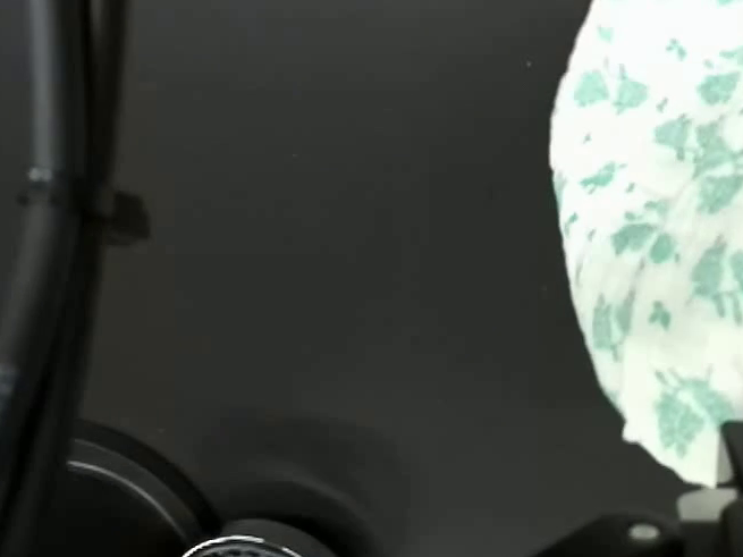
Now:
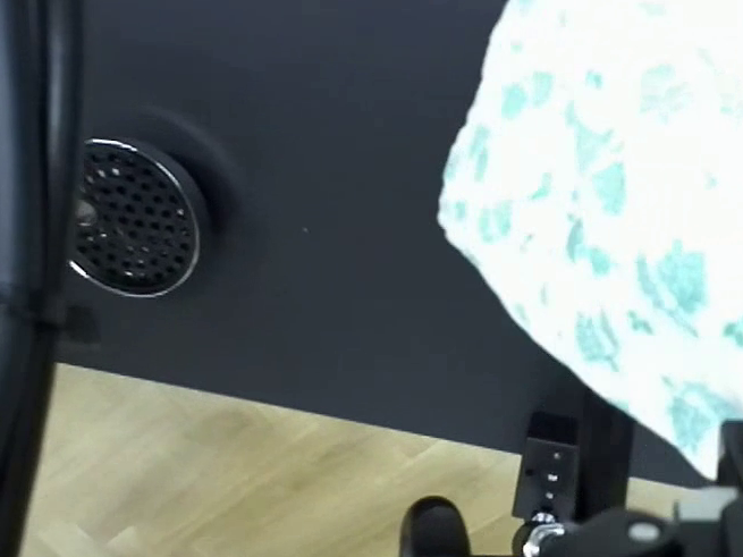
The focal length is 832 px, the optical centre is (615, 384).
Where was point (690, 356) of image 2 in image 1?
moved
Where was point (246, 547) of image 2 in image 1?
out of view
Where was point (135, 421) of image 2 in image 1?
out of view
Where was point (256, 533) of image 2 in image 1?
out of view
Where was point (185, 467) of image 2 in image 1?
out of view
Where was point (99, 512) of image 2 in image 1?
out of view
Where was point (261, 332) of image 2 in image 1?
out of view
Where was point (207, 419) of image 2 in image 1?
out of view
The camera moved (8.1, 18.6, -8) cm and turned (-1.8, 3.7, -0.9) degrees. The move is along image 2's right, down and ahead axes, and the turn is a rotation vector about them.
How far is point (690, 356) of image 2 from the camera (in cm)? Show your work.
In image 1: it moved, so can't triangulate
Depth ≈ 17.5 cm
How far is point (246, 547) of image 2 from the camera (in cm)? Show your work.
In image 1: out of view, so can't triangulate
Depth ≈ 155.8 cm
